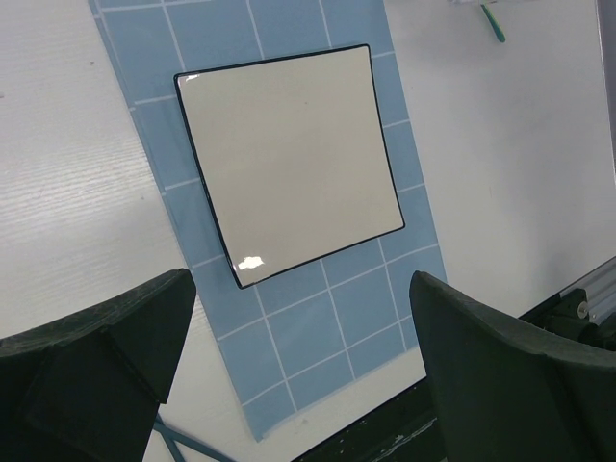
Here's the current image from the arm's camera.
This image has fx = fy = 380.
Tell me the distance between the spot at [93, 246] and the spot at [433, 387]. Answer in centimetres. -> ~33.1 cm
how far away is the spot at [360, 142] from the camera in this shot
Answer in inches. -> ~17.0 in
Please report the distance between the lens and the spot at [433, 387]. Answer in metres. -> ~0.121 m
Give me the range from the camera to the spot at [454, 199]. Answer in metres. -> ~0.513 m
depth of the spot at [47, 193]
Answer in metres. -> ~0.327 m
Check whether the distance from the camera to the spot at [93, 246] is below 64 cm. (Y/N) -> Y
